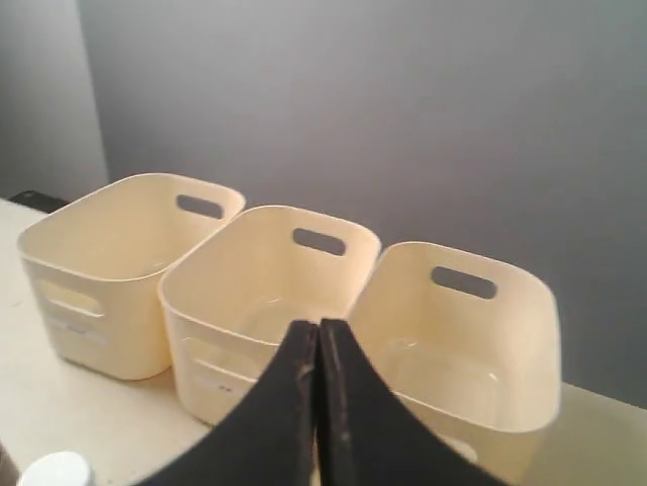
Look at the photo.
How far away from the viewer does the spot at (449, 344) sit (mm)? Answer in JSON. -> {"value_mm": 623}
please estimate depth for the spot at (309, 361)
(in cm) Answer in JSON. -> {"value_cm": 9.4}
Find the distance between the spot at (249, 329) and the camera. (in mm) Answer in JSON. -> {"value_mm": 639}
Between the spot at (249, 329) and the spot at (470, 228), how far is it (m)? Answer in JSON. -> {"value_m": 0.479}
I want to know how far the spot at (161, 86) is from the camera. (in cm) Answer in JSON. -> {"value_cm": 107.7}
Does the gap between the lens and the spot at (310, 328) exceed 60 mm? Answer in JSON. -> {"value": true}
